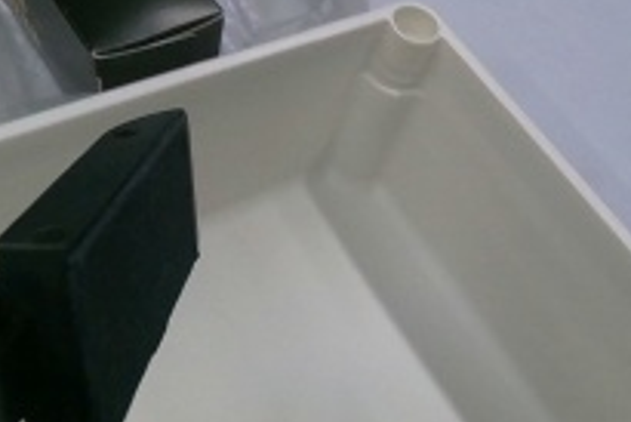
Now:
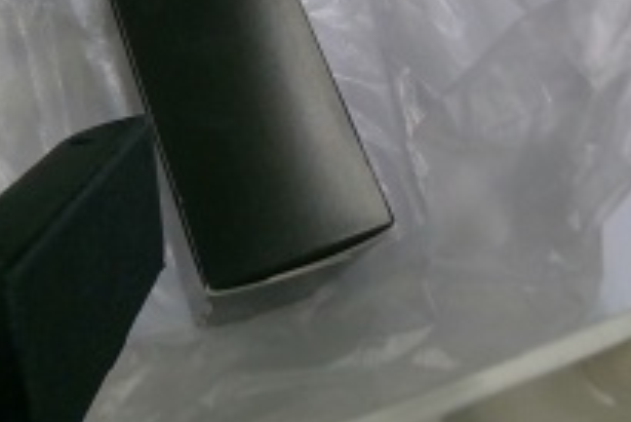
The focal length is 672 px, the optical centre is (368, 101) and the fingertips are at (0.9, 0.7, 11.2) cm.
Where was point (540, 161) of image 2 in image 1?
out of view
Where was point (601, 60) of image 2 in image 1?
out of view
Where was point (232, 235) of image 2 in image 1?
[105, 23]
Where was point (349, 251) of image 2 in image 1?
[193, 29]
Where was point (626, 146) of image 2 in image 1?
out of view
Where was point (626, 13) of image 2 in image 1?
out of view
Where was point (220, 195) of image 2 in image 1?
[93, 3]
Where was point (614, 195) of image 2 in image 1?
out of view
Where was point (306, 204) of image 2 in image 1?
[156, 4]
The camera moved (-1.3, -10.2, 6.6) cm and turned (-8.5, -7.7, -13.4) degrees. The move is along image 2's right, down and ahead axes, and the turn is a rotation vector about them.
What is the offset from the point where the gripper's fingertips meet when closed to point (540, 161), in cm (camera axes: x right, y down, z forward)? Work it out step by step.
Match in image 1: out of view, so can't triangulate
Estimated depth ≈ 15.9 cm
Right of the camera = (x - centre x) · depth / focal length = (540 - 368) · 15.9 / 672 = 4.1 cm
Down from the camera = (y - centre y) · depth / focal length = (161 - 101) · 15.9 / 672 = 1.4 cm
From the fingertips = (right, down, depth) - fingertips = (4.1, 1.4, 15.9) - (0.9, 0.7, 11.2) = (3.2, 0.7, 4.7) cm
Would the fingertips close on that exact spot? no
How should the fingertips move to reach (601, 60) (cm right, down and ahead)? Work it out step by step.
Match in image 1: out of view, so can't triangulate
Estimated depth ≈ 15.0 cm
Right of the camera = (x - centre x) · depth / focal length = (601 - 368) · 15.0 / 672 = 5.2 cm
Down from the camera = (y - centre y) · depth / focal length = (60 - 101) · 15.0 / 672 = -0.9 cm
From the fingertips = (right, down, depth) - fingertips = (5.2, -0.9, 15.0) - (0.9, 0.7, 11.2) = (4.3, -1.6, 3.8) cm
Would the fingertips close on that exact spot? no
